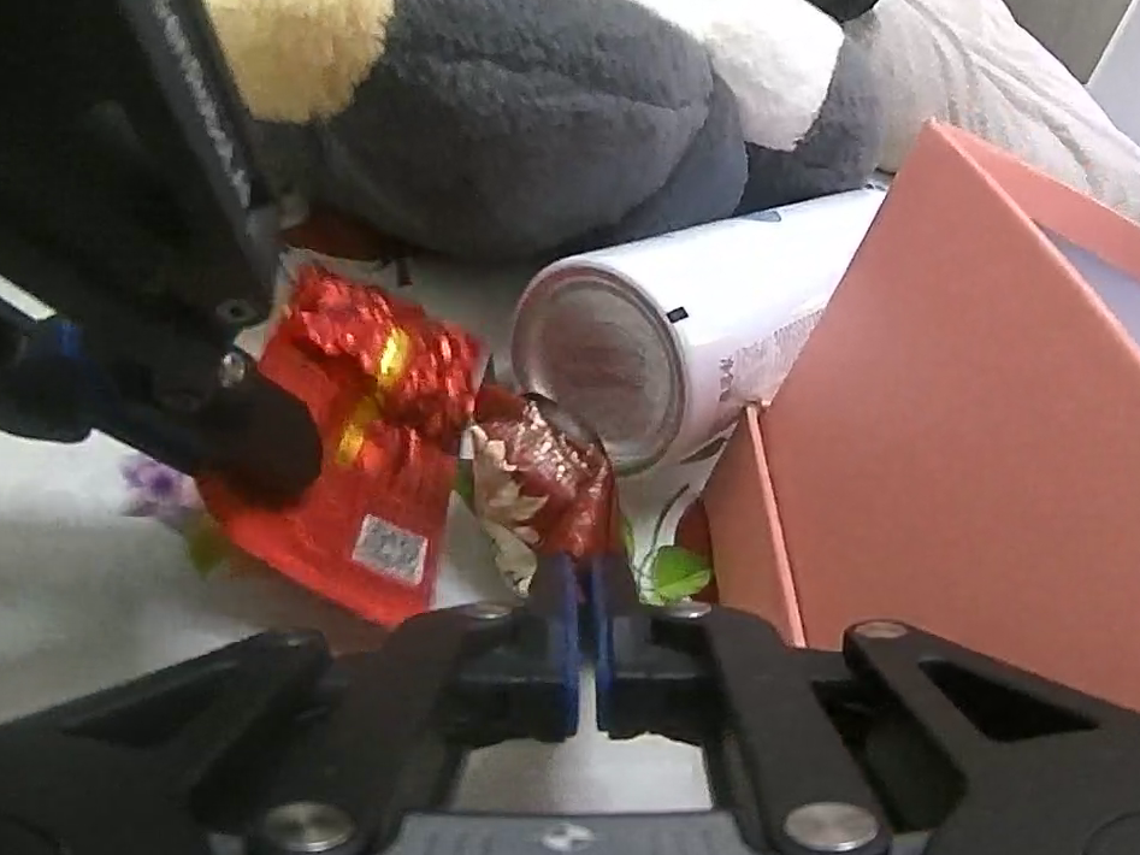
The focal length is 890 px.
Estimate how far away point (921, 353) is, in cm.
17.2
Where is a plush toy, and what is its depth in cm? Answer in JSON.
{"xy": [460, 70], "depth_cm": 21.6}
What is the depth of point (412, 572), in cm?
17.4
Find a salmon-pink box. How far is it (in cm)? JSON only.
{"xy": [1049, 444], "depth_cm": 12.7}
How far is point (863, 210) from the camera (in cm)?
34.5
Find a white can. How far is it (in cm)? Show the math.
Location: (654, 336)
Endpoints: (686, 230), (733, 423)
Apparent size = sqrt((733 - 686)**2 + (423 - 230)**2) = 199 px
Actual size ~ 5.6 cm
Depth = focal length * actual size / apparent size = 890 * 5.6 / 199 = 25.0 cm
